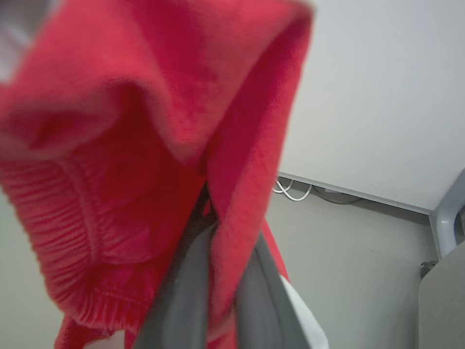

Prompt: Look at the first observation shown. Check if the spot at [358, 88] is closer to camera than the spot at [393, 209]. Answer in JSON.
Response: {"answer": true}

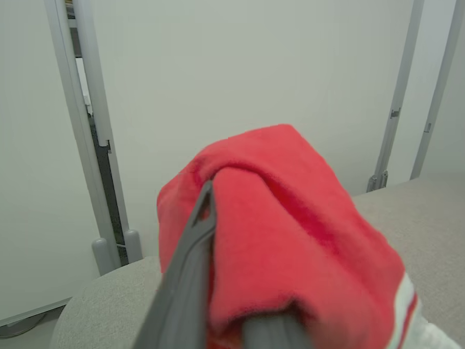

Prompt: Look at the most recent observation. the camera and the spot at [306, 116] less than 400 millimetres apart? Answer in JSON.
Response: {"answer": false}

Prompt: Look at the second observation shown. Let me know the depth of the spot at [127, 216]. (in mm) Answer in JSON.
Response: {"answer_mm": 683}

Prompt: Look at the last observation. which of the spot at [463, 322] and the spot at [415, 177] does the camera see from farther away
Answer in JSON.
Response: {"answer": "spot at [415, 177]"}

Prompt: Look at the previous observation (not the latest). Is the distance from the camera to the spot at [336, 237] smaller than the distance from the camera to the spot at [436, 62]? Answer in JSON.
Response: {"answer": false}

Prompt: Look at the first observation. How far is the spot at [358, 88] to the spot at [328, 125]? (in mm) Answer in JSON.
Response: {"answer_mm": 114}

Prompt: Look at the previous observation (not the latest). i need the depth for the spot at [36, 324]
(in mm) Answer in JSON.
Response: {"answer_mm": 527}

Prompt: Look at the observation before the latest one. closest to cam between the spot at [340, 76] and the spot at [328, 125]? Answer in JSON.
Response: {"answer": "spot at [340, 76]"}

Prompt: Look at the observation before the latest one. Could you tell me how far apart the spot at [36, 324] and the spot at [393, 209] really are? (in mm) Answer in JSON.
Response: {"answer_mm": 1029}

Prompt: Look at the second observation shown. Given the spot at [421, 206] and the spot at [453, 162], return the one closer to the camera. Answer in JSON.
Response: {"answer": "spot at [421, 206]"}

